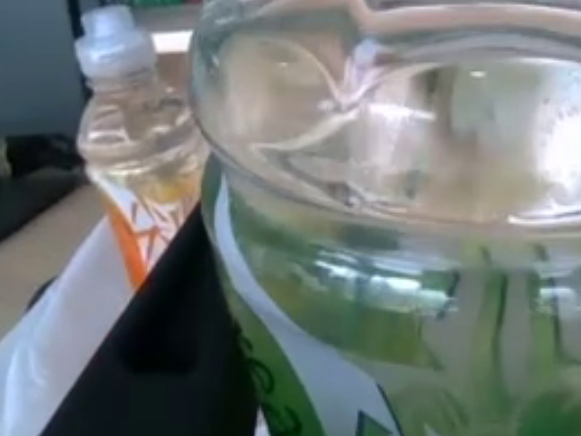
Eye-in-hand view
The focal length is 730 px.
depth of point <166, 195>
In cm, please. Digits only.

43.5

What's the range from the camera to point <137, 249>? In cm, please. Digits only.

45.0

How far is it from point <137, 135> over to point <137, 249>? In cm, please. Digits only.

7.0

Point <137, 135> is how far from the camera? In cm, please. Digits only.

42.0

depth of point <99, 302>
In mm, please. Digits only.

505

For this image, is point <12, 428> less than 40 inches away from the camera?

Yes

